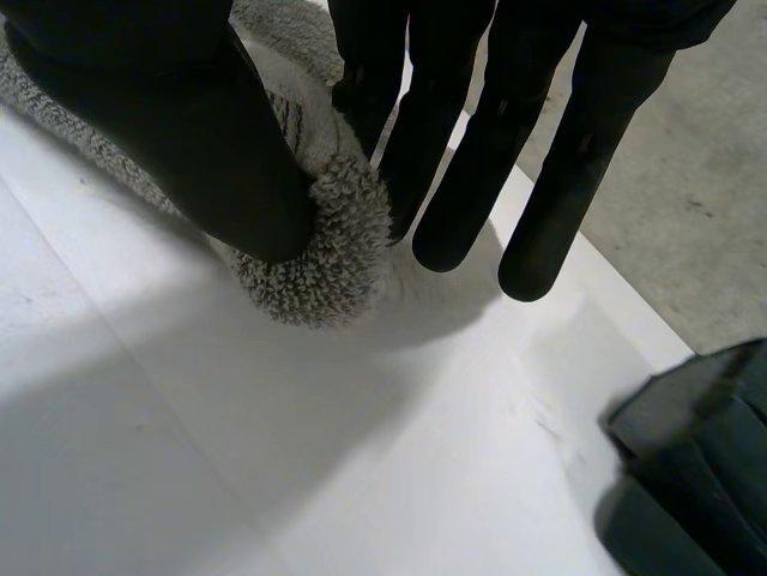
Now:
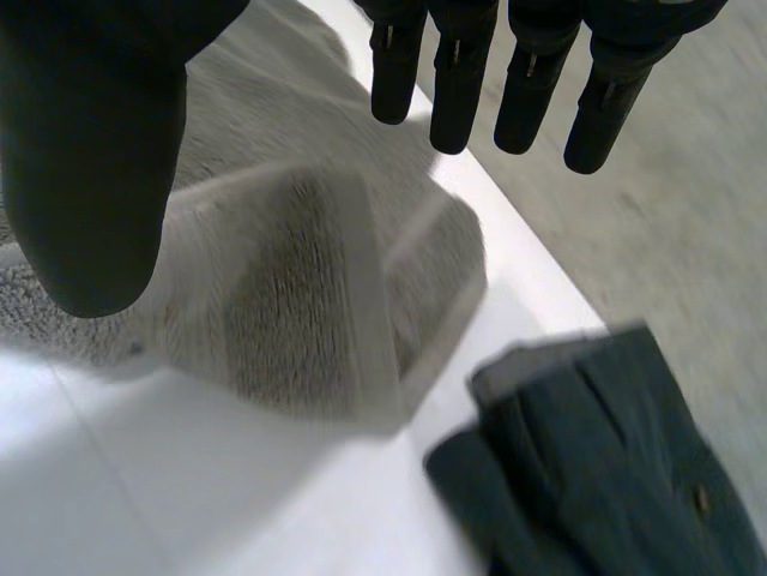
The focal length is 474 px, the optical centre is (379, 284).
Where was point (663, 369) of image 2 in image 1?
out of view
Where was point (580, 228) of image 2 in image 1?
[642, 236]
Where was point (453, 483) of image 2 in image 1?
[641, 554]
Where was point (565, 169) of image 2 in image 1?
[620, 177]
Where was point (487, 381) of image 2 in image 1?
[629, 422]
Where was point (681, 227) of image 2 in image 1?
[756, 226]
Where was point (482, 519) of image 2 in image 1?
out of view
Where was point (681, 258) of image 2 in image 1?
[759, 259]
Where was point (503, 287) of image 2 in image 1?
[590, 308]
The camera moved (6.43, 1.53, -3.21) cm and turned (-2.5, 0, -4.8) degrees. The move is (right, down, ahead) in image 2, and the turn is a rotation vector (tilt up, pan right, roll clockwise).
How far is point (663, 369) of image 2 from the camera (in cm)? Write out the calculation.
Match in image 1: out of view, so can't triangulate
Depth by eye: about 34.0 cm
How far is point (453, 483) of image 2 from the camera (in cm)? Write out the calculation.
Match in image 1: (641, 554)
Lens distortion: small
Without the rotation = (641, 554) rotated by (2.5, 0, 4.8) degrees = (613, 548)
Parallax in x = 613 - 453 = 160 px
Pixels from centre = 613 - 379 = 234 px
Depth = (focal length * move right - pixels from centre * move ahead) / parallax = (474 * 6.43 - 234 * (-3.21)) / 160 = (3047.82 - (-751.14)) / 160 = 3798.96 / 160 = 23.7 cm
